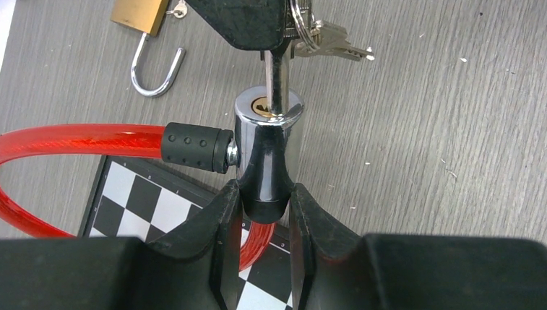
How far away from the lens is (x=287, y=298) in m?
0.229

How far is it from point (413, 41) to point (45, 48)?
1.451 ft

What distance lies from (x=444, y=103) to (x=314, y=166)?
0.335ft

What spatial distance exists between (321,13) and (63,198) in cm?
35.3

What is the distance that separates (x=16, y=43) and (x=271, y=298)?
48.7cm

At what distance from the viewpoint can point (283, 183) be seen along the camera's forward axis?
119mm

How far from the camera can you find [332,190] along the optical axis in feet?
0.794

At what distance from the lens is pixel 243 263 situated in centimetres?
18.4

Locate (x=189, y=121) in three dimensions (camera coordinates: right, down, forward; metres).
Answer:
(-0.081, -0.033, 0.300)

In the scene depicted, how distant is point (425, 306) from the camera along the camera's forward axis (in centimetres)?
3.1

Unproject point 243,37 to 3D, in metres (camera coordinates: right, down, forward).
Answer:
(-0.007, -0.030, 0.078)

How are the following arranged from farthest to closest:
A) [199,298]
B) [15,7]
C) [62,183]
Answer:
[15,7]
[62,183]
[199,298]

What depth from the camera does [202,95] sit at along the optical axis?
296 millimetres

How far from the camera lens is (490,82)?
0.672ft

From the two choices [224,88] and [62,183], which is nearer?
[224,88]

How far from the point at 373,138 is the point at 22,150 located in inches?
8.22

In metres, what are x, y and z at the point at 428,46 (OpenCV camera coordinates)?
(0.110, -0.077, 0.221)

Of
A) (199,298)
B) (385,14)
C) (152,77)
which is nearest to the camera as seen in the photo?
(199,298)

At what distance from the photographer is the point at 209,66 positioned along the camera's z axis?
11.63 inches

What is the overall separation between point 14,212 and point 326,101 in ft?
0.739

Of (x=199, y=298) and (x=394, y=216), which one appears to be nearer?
(x=199, y=298)

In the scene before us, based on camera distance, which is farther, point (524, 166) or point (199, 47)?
point (199, 47)

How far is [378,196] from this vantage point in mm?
228
